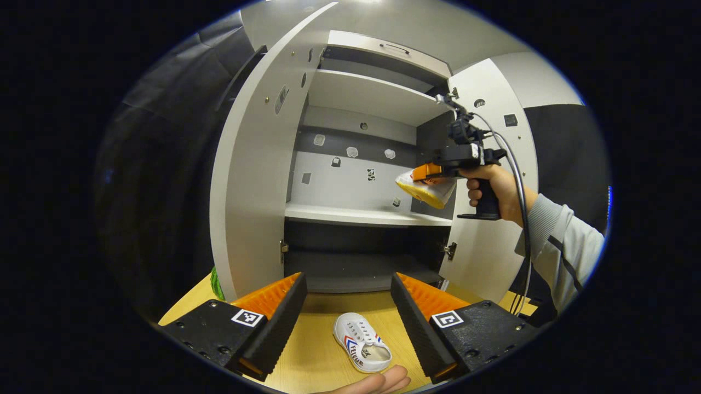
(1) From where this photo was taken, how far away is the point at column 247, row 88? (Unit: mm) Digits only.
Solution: 101
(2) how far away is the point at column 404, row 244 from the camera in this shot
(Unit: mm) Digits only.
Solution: 662
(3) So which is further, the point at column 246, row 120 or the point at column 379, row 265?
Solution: point at column 379, row 265
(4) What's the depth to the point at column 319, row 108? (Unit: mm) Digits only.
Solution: 589
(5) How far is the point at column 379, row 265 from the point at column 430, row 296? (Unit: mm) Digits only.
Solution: 438
